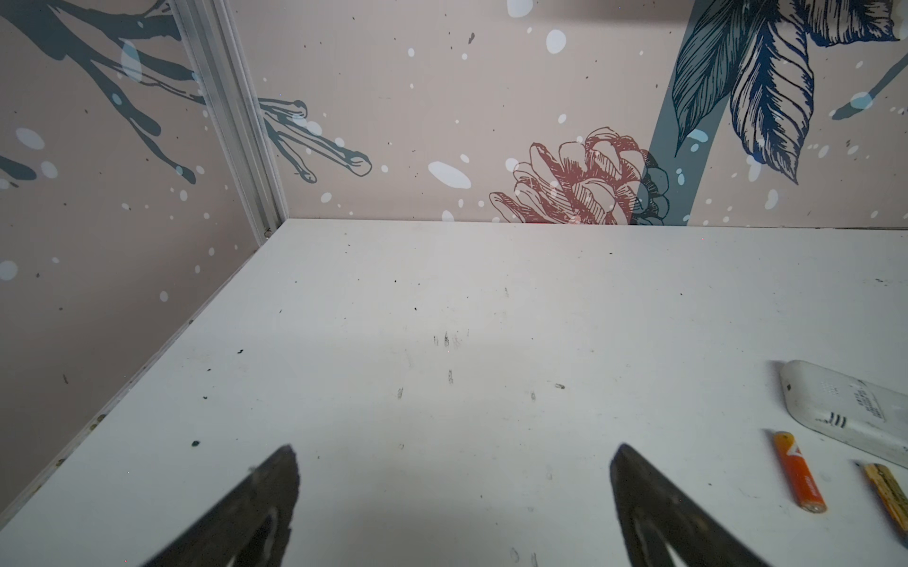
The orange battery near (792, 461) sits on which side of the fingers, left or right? right
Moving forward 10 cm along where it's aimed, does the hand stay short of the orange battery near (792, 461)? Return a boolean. False
